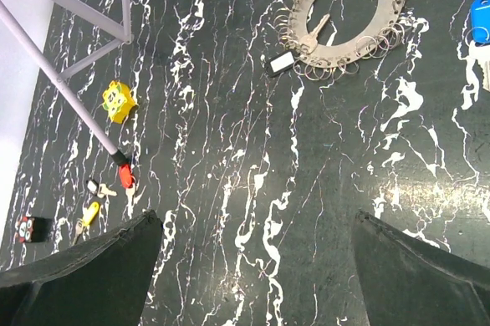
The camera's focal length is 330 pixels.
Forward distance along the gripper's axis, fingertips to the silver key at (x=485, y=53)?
0.196 metres
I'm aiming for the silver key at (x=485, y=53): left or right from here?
Right
